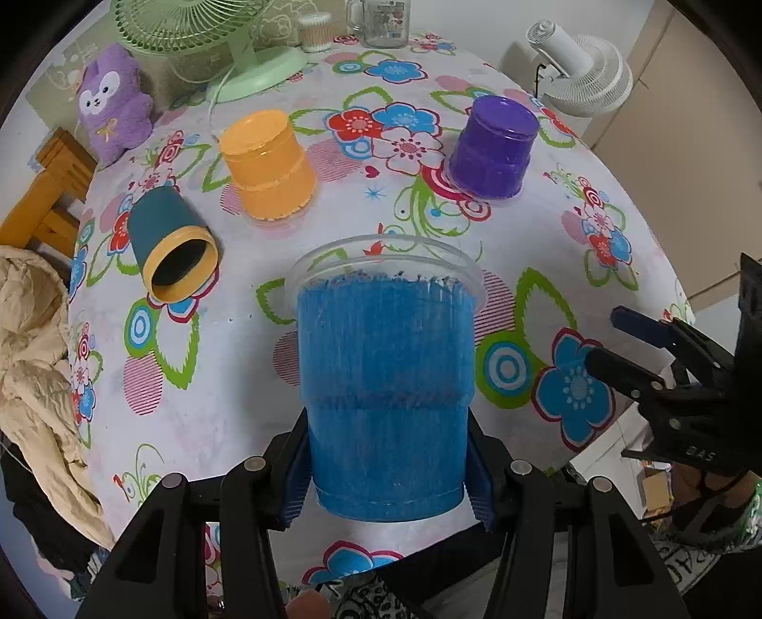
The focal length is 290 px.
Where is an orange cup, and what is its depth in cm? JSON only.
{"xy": [271, 170], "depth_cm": 16.9}
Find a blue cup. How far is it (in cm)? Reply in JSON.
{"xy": [385, 325], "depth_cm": 7.9}
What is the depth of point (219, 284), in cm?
21.0
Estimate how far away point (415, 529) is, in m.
0.167
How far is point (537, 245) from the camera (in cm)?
21.7
